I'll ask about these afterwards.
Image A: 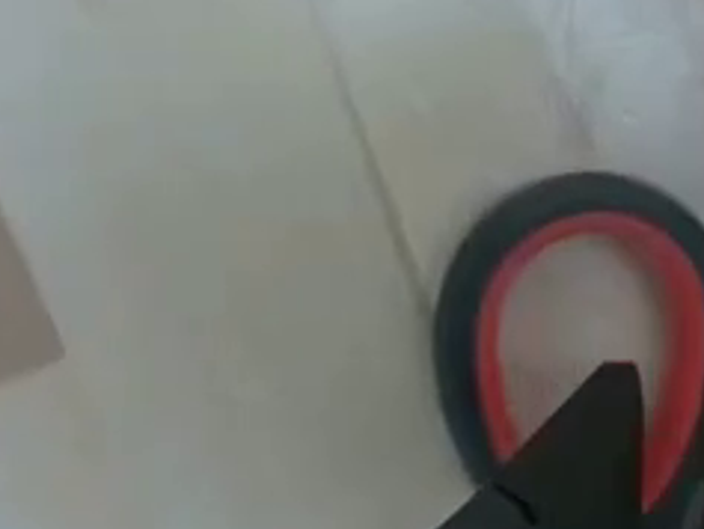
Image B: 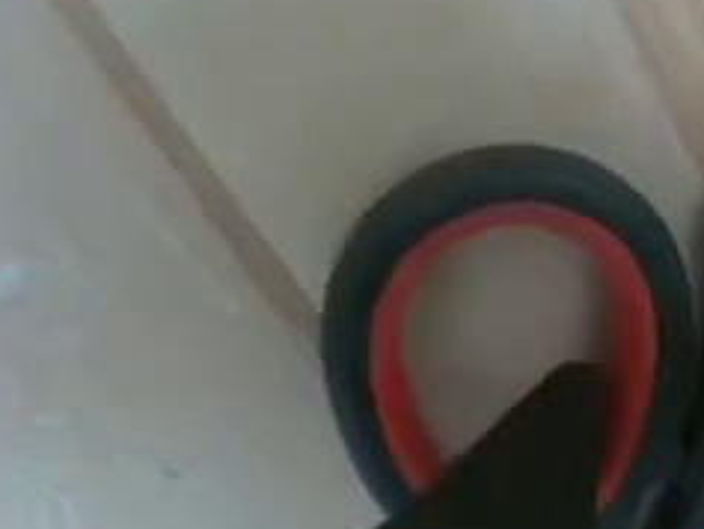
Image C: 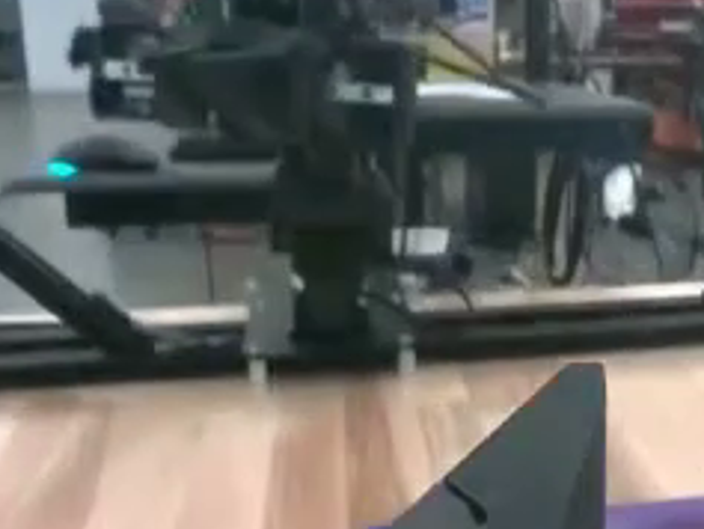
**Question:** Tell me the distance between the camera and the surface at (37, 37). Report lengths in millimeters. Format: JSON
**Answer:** {"answer_mm": 4570}

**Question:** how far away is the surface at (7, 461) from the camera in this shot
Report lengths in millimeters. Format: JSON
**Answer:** {"answer_mm": 630}

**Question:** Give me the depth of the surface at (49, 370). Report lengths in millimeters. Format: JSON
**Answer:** {"answer_mm": 750}

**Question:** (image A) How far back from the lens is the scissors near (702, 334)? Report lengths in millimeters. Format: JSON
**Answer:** {"answer_mm": 117}

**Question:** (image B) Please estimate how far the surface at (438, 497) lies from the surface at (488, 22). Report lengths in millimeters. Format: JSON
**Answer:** {"answer_mm": 42}

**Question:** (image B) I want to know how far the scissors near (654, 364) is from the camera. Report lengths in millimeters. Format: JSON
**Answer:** {"answer_mm": 95}

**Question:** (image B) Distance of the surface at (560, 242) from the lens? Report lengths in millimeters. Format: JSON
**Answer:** {"answer_mm": 93}

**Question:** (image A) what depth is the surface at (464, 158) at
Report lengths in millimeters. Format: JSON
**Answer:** {"answer_mm": 124}

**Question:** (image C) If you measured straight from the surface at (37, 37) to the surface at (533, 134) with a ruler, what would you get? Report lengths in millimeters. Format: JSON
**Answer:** {"answer_mm": 3774}

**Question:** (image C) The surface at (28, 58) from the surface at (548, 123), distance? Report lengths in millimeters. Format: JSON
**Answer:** {"answer_mm": 3817}

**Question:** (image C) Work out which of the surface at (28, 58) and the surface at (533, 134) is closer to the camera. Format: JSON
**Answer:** {"answer": "surface at (533, 134)"}

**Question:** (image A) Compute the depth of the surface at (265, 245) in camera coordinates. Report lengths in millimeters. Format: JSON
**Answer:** {"answer_mm": 127}

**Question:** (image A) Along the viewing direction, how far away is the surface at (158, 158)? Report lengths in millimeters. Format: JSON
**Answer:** {"answer_mm": 126}

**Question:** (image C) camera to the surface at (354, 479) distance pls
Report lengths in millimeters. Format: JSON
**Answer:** {"answer_mm": 573}

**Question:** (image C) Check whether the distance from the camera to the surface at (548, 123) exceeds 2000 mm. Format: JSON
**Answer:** {"answer": false}

